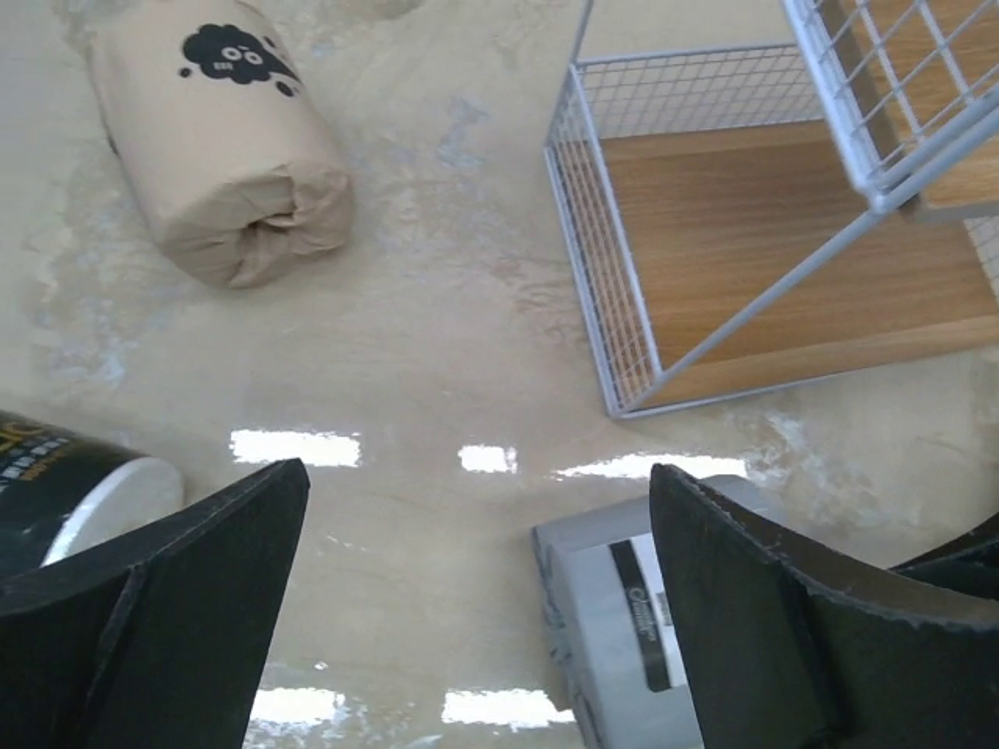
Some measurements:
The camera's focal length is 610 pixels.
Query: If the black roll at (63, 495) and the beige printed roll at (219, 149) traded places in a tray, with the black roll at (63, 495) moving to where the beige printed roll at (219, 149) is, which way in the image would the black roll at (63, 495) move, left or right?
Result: Right
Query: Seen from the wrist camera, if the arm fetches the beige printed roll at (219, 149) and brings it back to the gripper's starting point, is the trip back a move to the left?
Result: No
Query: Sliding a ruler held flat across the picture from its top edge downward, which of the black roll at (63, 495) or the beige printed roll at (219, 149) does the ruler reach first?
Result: The beige printed roll
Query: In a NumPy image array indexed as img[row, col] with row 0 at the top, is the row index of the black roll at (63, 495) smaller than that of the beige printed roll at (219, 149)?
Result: No
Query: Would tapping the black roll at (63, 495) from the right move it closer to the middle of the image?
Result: No
